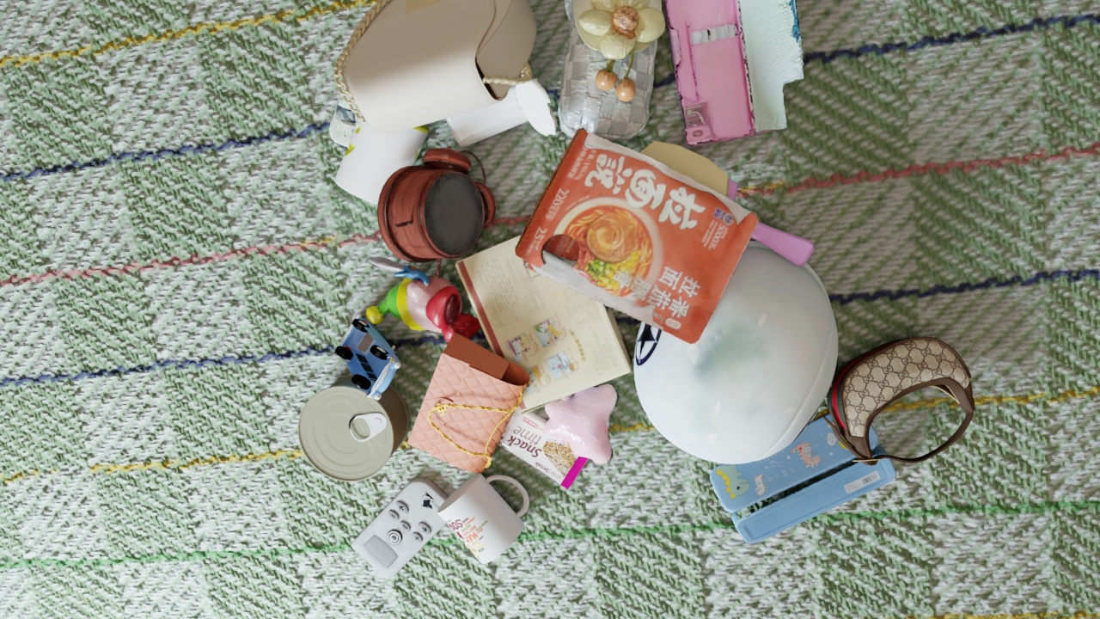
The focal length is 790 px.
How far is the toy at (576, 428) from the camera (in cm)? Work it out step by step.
Edge pixels: (600, 385), (599, 463)
Actual size ≈ 10.0 cm
Apparent size = √((600 - 599)² + (463 - 385)²) = 78 px
Distance from the camera = focal length × actual size / apparent size = 790 × 10.0 / 78 = 101.3 cm
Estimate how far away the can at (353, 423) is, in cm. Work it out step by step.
Edge pixels: (297, 429), (408, 429)
Actual size ≈ 14.5 cm
Apparent size = 408 - 297 = 111 px
Distance from the camera = focal length × actual size / apparent size = 790 × 14.5 / 111 = 103.2 cm
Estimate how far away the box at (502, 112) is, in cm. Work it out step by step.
Edge pixels: (446, 120), (550, 107)
Actual size ≈ 12.0 cm
Apparent size = √((550 - 446)² + (120 - 107)²) = 105 px
Distance from the camera = focal length × actual size / apparent size = 790 × 12.0 / 105 = 90.3 cm
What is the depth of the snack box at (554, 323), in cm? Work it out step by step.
Edge pixels: (511, 239), (578, 392)
Actual size ≈ 20.8 cm
Apparent size = √((578 - 511)² + (392 - 239)²) = 167 px
Distance from the camera = focal length × actual size / apparent size = 790 × 20.8 / 167 = 98.4 cm
